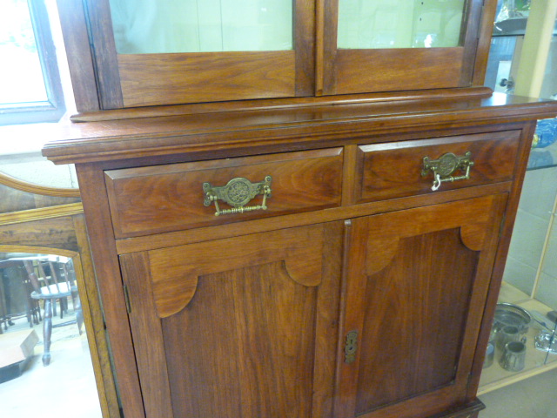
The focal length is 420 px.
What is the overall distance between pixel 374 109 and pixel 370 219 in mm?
179

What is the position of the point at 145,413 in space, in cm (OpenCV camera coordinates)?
(-21, 32, 66)

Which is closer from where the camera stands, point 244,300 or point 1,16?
point 244,300

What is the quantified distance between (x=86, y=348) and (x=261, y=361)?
1.29 ft

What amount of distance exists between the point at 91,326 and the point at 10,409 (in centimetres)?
27

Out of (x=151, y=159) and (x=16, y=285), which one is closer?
(x=151, y=159)

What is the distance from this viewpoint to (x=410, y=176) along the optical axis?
0.69 meters

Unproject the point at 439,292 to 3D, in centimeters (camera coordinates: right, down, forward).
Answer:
(32, 16, 82)

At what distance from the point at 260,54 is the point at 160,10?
0.16 m

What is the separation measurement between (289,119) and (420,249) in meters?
0.36

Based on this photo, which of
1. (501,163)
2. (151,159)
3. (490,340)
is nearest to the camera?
(151,159)

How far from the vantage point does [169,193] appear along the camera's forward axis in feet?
1.82

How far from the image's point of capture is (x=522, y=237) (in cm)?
148

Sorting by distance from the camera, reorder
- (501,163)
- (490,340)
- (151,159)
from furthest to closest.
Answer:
(490,340)
(501,163)
(151,159)

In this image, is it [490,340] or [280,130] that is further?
[490,340]

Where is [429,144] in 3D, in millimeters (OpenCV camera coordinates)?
(247, -105, 688)

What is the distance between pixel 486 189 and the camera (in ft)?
2.54

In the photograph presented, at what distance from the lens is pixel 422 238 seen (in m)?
0.76

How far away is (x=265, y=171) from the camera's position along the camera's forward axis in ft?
1.95

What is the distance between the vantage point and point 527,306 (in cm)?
145

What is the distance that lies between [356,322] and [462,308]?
0.26 metres

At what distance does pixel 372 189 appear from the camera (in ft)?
2.21

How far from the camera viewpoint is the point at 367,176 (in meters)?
0.66
